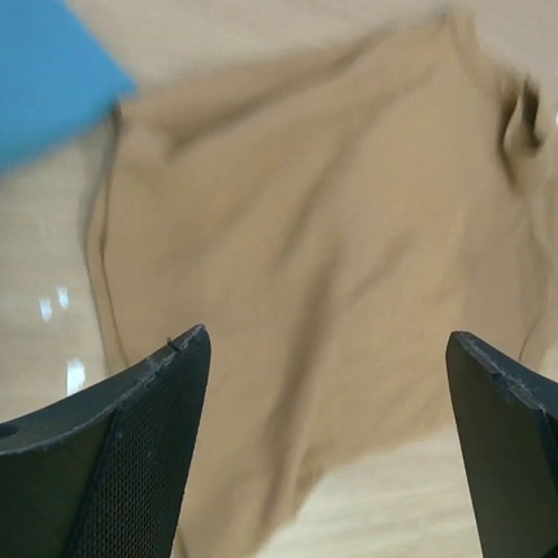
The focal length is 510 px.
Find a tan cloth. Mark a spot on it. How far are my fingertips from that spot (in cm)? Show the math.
Where the fingertips would meet: pixel (332, 339), depth: about 14.9 cm
Tan cloth: pixel (344, 205), depth: about 39.1 cm
Forward = object depth - fingertip depth = 39.1 - 14.9 = 24.2 cm
Right of the fingertips: about 0.4 cm
Down from the fingertips: about -7.3 cm
Total distance = sqrt(forward^2 + right^2 + down^2) = sqrt(24.2^2 + 0.4^2 + (-7.3)^2) = 25.3 cm
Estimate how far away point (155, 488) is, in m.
0.101
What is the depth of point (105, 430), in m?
0.080
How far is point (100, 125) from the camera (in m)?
0.303
